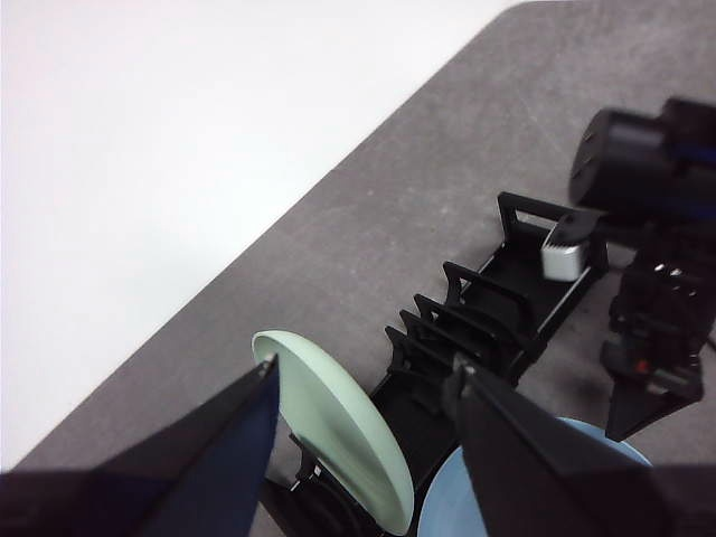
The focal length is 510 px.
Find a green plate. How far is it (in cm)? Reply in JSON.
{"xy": [327, 408], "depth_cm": 47.5}
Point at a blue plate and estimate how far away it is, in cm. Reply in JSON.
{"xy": [451, 511], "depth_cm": 44.5}
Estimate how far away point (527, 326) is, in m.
0.496
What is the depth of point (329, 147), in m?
0.892
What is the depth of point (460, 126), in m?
0.832
